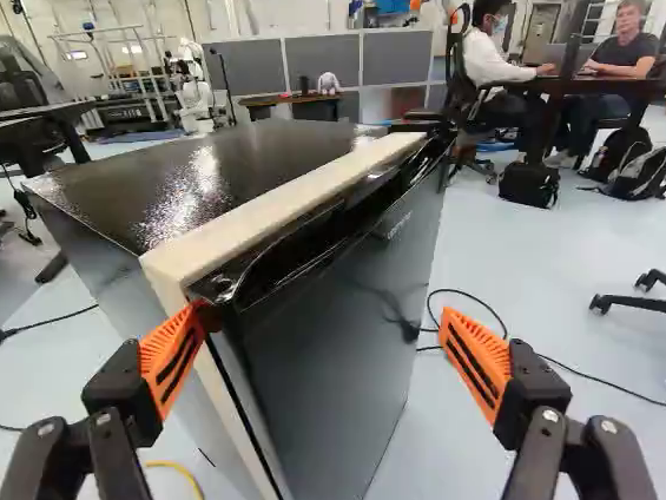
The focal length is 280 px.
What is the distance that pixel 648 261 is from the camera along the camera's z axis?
1.43 metres

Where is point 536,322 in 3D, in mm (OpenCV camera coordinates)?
(820, 292, 1140)

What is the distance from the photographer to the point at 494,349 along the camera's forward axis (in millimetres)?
135

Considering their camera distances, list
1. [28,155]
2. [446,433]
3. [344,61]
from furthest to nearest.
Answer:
[344,61]
[28,155]
[446,433]

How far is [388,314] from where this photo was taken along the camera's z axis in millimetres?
408

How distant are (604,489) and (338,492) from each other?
51.1 cm

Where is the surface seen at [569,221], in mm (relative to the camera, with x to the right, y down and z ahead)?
(1516, -184, 1814)

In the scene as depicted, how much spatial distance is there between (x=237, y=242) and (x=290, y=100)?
296.3 centimetres

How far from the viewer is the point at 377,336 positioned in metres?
0.40

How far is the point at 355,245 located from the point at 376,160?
131mm

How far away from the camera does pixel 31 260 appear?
1670 mm

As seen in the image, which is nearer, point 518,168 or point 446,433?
point 446,433

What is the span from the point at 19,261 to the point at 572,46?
365.4 cm

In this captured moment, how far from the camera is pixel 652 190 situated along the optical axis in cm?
197.9

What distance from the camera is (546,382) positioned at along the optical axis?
0.369 ft

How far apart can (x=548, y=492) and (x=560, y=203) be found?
2.53 metres

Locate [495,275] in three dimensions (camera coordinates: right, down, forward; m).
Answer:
(0.802, 0.126, 1.401)

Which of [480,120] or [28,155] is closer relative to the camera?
[28,155]

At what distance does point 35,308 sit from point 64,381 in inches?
23.76

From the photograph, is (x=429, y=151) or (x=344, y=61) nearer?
(x=429, y=151)

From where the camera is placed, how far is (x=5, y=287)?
57.11 inches

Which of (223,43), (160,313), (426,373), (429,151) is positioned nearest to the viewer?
(160,313)

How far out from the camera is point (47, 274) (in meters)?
1.51
